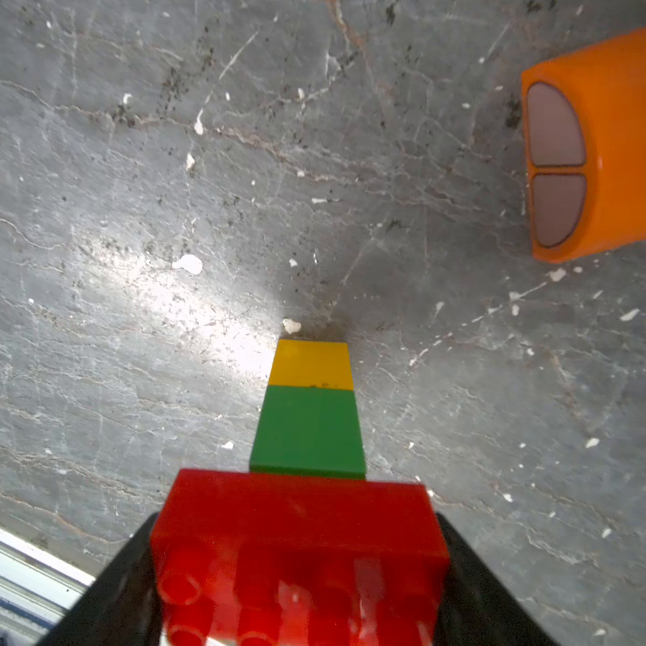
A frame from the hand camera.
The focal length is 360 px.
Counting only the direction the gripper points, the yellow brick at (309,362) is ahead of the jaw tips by 6.3 cm.
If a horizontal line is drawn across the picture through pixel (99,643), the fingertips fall above it.
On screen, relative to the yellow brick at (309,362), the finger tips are lower.
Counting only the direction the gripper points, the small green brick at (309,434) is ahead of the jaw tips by 2.3 cm.
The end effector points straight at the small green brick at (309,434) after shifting 0.2 cm right and 1.0 cm up.
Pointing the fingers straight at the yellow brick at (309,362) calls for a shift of 0.3 cm right and 0.9 cm up.
